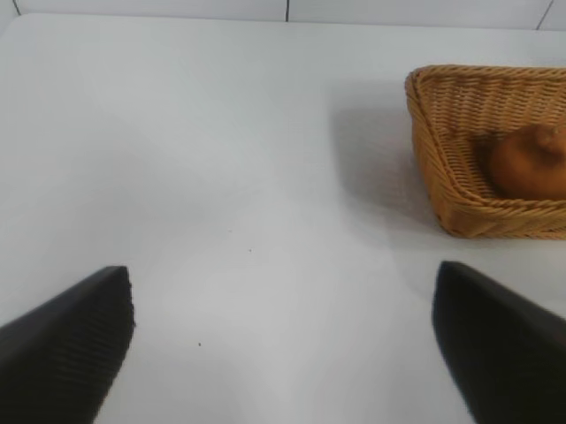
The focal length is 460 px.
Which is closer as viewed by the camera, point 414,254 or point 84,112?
point 414,254

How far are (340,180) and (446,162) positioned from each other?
0.402 feet

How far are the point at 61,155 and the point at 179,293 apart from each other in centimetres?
21.7

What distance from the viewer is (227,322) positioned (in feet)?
1.223

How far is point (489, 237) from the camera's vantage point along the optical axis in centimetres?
43.5

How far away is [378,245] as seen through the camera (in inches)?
17.01

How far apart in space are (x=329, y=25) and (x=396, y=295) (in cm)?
45.0

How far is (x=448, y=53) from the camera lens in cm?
66.0

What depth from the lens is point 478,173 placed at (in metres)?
0.487

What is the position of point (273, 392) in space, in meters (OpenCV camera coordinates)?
(-0.011, 0.143, 0.340)

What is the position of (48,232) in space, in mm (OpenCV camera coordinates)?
(-219, 30, 419)

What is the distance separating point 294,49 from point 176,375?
463mm

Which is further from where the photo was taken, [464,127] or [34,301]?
[464,127]

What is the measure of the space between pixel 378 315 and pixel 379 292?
0.073 feet

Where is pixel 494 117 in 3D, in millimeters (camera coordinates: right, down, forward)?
(231, -92, 515)

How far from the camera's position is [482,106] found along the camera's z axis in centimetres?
50.5

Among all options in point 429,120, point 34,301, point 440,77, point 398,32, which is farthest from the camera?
point 398,32

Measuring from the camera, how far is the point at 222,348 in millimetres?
359

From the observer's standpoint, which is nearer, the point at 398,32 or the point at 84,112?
the point at 84,112

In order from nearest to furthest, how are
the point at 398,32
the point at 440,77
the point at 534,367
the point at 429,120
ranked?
the point at 534,367
the point at 429,120
the point at 440,77
the point at 398,32

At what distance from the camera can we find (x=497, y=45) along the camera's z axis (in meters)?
0.681

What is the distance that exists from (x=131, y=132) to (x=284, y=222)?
0.208 metres

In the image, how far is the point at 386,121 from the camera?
553 mm
